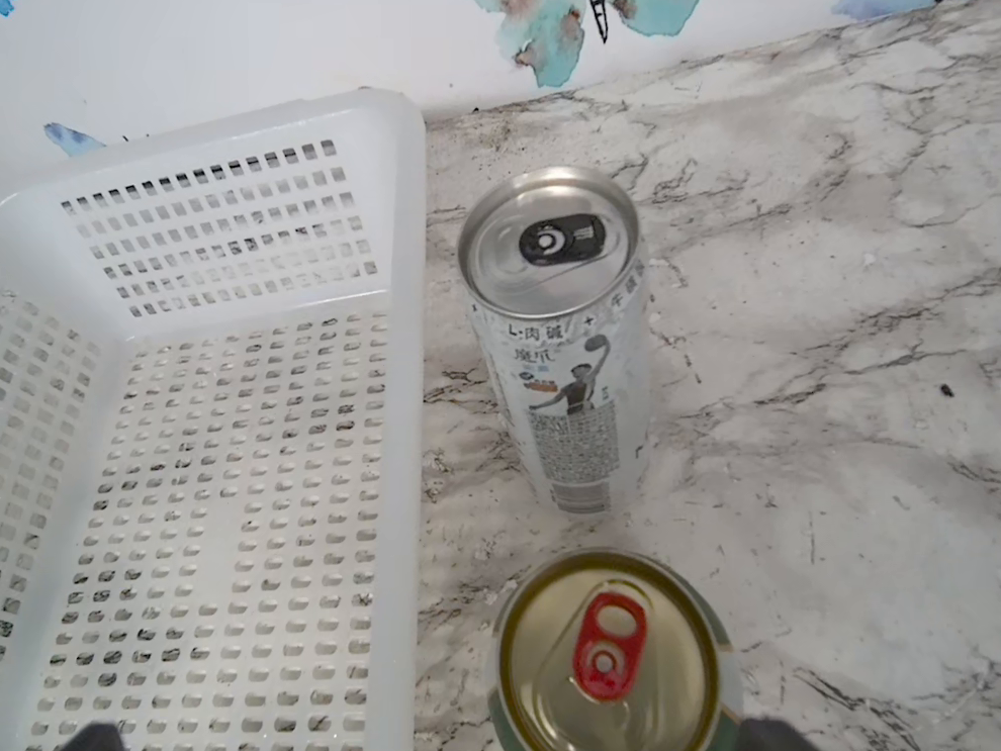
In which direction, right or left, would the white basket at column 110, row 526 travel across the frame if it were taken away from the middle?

Left.

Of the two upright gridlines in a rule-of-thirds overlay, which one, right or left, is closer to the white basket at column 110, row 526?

Left.

